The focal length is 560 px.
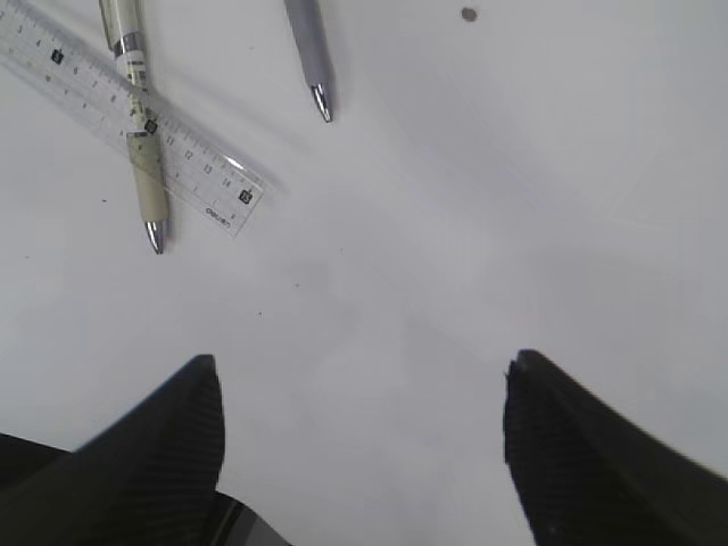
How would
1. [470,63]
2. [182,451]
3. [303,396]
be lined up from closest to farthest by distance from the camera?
[182,451] → [470,63] → [303,396]

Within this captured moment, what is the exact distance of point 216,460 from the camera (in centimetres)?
11.3

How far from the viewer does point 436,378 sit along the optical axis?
0.27 meters

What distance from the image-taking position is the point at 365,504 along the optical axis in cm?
29.6

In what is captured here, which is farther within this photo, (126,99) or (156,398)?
(126,99)

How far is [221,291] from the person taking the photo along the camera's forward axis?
0.888 feet

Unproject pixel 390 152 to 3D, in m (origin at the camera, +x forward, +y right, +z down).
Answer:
(0.248, 0.011, -0.044)

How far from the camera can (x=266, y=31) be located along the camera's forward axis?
239mm

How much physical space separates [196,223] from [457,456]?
0.17m

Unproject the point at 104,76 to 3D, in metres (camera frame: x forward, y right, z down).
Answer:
(0.239, -0.112, -0.074)

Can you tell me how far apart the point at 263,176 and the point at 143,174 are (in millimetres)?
51

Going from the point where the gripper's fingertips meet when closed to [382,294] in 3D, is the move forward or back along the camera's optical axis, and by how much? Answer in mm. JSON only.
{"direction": "forward", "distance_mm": 144}

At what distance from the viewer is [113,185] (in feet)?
0.85

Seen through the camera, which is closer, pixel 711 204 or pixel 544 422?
pixel 544 422

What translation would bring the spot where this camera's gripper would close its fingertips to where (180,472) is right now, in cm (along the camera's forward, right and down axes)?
(-2.7, -3.0, 1.1)

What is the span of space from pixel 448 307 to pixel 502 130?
0.09 m

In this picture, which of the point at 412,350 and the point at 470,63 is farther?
the point at 412,350

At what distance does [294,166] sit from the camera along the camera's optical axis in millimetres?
253

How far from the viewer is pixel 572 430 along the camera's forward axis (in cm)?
8.7

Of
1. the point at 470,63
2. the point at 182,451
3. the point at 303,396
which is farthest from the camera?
the point at 303,396

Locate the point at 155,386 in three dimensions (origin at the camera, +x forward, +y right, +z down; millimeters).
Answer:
(287, -108, 69)

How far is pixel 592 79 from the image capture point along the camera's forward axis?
0.771 feet

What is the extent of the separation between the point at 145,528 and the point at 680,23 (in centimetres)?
25.3

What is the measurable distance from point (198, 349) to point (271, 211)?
8.1 cm

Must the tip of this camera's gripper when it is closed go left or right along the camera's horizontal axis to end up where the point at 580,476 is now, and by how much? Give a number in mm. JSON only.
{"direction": "right", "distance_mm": 33}

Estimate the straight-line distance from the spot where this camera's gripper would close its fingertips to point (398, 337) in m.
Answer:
0.15

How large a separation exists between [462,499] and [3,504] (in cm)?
26.0
